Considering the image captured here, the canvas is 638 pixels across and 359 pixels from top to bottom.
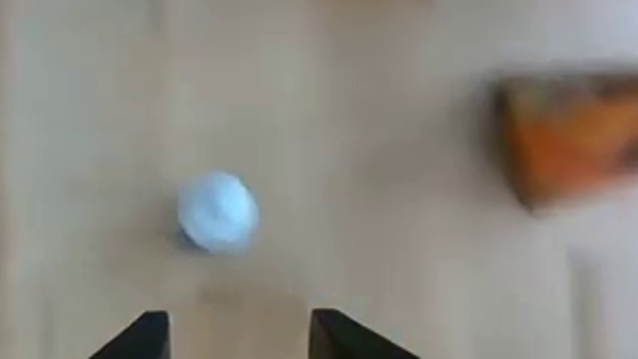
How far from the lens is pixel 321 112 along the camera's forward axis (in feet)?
0.69

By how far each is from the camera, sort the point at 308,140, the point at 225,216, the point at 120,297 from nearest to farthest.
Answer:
the point at 225,216 → the point at 120,297 → the point at 308,140

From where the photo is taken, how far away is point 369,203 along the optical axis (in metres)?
0.21

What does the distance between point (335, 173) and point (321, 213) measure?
0.01 m

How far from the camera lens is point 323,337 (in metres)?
0.10

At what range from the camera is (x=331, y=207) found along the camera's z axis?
0.675 ft

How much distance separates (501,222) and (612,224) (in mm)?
40

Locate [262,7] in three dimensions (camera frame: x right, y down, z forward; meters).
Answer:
(-0.018, -0.053, 0.208)

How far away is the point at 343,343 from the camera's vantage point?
92mm

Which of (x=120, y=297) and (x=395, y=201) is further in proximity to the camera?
(x=395, y=201)

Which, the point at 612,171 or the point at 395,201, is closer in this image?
the point at 612,171

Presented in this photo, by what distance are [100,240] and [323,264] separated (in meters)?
0.07

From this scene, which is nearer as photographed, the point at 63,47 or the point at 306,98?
the point at 63,47

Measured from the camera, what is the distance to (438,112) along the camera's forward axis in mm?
222

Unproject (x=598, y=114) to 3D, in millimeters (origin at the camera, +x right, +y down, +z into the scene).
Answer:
(63, -14, 169)

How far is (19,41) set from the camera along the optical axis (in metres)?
0.18

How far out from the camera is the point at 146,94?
0.630 ft

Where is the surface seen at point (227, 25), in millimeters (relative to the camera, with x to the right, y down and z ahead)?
(-28, -47, 203)

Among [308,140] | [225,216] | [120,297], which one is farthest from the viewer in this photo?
[308,140]

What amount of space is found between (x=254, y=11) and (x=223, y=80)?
0.02 meters

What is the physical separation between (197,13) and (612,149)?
11.8cm

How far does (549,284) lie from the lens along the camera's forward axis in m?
0.23

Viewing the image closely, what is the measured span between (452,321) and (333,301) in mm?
39
